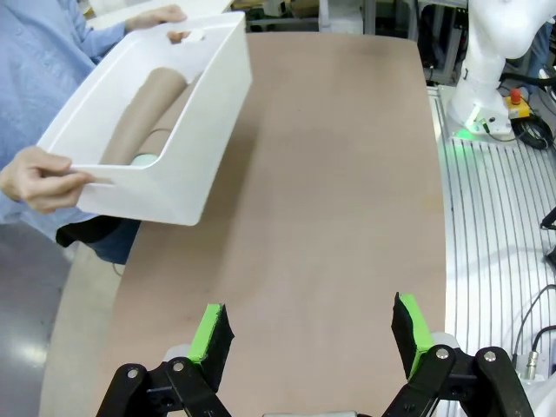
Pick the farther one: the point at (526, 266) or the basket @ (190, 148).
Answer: point at (526, 266)
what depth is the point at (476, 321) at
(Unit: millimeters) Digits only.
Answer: 563
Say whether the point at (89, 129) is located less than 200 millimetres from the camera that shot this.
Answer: No
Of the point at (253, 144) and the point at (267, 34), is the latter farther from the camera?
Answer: Yes
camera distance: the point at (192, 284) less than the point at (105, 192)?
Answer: No
